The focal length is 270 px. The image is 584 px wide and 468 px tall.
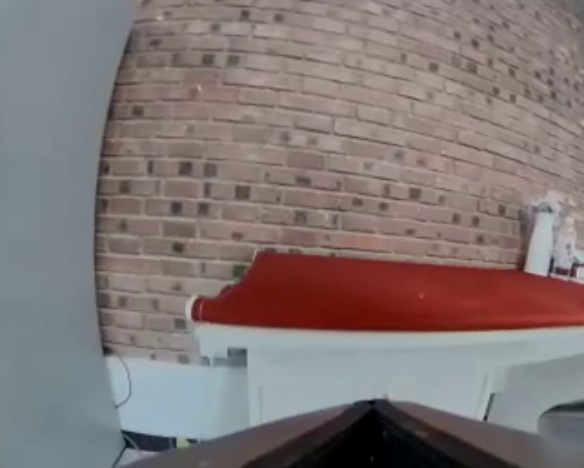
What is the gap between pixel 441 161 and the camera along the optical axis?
82.5 centimetres

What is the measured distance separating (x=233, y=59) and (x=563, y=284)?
1.18 m

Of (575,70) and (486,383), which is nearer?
(486,383)

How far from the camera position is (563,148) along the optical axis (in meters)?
0.82

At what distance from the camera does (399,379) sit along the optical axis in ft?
0.90

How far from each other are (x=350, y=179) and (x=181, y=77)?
62.1 cm

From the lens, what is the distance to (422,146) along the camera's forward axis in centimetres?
82.4

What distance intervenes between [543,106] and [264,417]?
1.42 metres

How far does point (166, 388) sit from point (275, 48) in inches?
45.38

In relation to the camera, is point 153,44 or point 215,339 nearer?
point 215,339

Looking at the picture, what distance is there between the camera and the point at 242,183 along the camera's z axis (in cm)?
83.3

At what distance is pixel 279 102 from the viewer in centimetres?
82.1

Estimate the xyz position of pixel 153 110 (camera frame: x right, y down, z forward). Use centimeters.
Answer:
(-43.8, -38.3, 82.3)

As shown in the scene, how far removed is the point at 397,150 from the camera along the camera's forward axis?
825mm

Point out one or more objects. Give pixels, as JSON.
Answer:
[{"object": "desk", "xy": [432, 297]}]

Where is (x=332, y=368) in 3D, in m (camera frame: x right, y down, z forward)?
(0.039, 0.145, 0.273)

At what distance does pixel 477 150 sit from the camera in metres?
0.82
